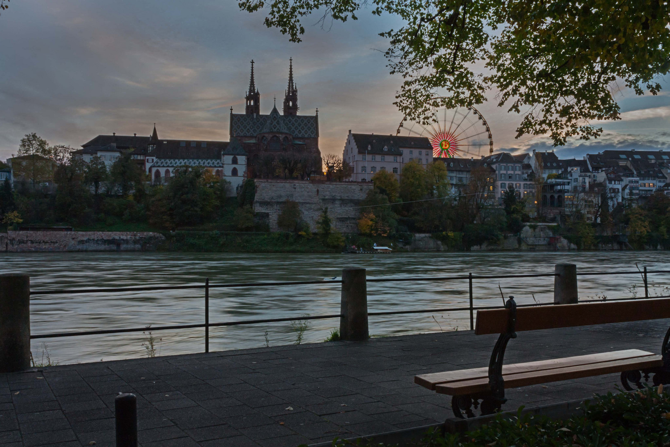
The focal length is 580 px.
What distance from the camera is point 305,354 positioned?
21.0 feet

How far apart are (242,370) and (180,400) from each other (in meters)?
1.14

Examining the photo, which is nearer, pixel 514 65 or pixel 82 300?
pixel 514 65

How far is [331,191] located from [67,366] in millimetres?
69725

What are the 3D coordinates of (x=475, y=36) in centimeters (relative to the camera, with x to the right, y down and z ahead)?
(290, -384, 1199)

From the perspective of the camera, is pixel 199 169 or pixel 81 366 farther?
pixel 199 169

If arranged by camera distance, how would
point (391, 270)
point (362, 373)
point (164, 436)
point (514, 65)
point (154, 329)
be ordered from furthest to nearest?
point (391, 270)
point (514, 65)
point (154, 329)
point (362, 373)
point (164, 436)

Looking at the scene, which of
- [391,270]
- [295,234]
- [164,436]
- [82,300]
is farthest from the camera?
[295,234]

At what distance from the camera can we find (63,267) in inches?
1574

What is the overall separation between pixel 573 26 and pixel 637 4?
2098 millimetres

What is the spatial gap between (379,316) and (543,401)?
1254cm

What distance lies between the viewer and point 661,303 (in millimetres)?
4523

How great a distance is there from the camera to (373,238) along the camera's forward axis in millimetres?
69312

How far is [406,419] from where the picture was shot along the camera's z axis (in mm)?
3992

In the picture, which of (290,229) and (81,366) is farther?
(290,229)

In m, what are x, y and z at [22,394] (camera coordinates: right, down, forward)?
(-2.52, 1.38, 4.71)

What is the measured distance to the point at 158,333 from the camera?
574 inches

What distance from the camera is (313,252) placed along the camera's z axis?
6631 cm

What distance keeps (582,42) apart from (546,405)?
15.8 feet

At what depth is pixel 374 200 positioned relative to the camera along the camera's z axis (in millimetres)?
72500

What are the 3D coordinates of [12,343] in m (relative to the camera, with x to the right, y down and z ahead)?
(-3.04, 1.13, 5.50)

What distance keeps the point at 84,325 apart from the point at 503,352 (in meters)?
14.9

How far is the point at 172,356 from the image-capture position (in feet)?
20.5
